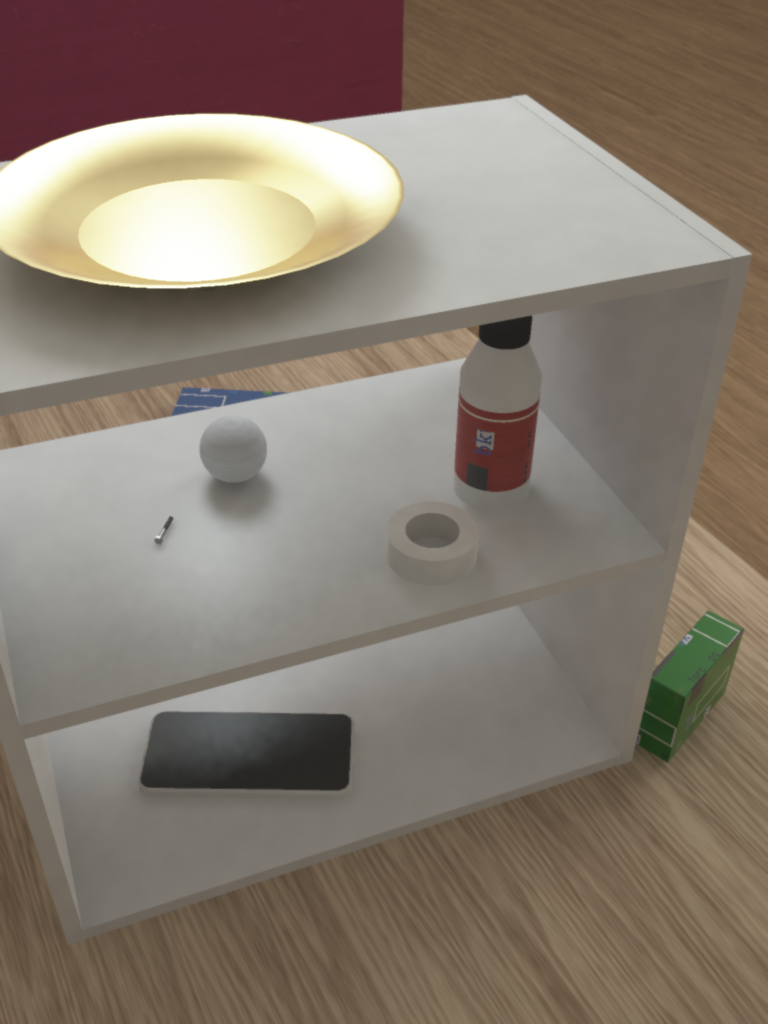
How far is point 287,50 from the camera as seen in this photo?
1164mm

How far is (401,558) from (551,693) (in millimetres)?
250

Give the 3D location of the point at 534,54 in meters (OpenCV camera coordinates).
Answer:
(0.570, -1.731, 4.167)

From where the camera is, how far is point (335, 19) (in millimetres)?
1170

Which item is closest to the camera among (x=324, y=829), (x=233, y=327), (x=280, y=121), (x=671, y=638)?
(x=233, y=327)

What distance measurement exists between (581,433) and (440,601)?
0.175m

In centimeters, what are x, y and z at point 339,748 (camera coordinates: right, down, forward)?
(-3.1, 16.6, 77.2)

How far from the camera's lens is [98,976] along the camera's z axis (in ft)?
2.169

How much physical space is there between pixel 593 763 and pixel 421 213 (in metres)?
0.408

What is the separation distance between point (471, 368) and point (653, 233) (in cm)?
13.2

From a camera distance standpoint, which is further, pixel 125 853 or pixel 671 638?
pixel 671 638

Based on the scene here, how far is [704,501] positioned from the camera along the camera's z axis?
6.781ft

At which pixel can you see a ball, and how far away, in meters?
(233,448), 0.679 meters

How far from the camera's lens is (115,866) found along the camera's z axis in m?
0.707

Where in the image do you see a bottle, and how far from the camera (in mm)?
(497, 417), 644 mm

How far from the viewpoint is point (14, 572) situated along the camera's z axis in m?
0.640

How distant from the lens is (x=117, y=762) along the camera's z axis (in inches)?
30.35

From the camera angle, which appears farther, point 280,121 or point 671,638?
point 671,638

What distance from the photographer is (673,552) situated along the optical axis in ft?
2.167
